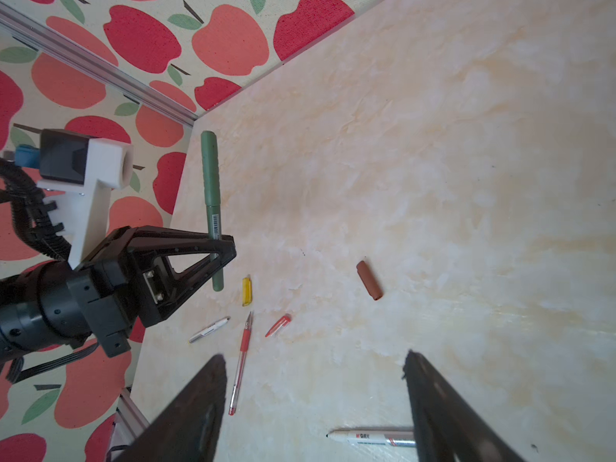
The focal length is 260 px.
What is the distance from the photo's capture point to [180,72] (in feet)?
2.119

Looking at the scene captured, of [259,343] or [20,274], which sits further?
[259,343]

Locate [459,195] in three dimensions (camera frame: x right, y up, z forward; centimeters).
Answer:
(15.1, 3.4, 25.3)

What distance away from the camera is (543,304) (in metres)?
0.198

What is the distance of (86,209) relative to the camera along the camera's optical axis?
17.2 cm

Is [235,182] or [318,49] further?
[235,182]

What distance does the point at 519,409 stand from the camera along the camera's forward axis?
196mm

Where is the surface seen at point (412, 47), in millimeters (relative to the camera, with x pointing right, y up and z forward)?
(135, 222, 325)

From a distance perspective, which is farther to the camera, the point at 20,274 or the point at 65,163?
the point at 20,274

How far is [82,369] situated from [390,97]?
85.6 centimetres

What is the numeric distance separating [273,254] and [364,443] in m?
0.248

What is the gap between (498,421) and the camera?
202 millimetres

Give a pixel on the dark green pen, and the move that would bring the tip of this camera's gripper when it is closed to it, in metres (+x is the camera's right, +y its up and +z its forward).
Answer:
(211, 192), offset (-0.079, 0.077, 0.107)

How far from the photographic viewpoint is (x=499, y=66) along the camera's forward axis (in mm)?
252

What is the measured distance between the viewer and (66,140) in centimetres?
16.1

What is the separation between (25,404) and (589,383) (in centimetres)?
91.7

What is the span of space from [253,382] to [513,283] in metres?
0.343

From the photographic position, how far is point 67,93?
618mm
